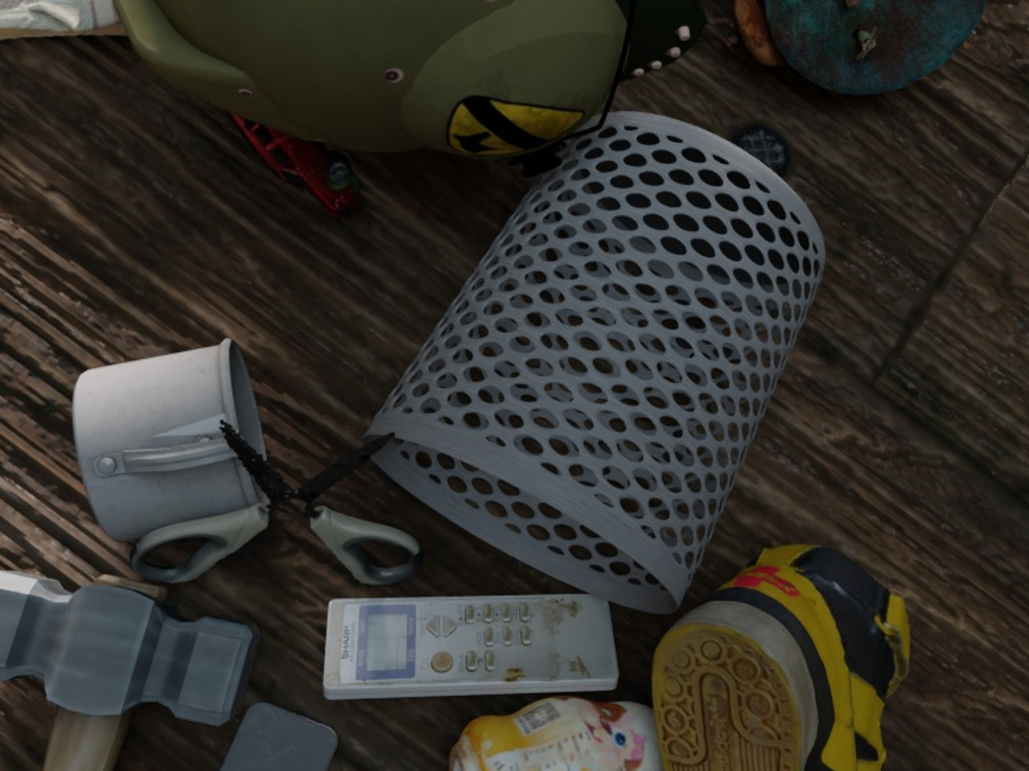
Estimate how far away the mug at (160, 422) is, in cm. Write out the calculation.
Edge pixels: (78, 465), (260, 419)
Actual span ≈ 8.3 cm
Span in pixels = √((260 − 78)² + (465 − 419)²) = 188 px
Focal length ≈ 1210 px
Depth = focal length × actual span / span in pixels = 1210 × 8.3 / 188 = 53.4 cm
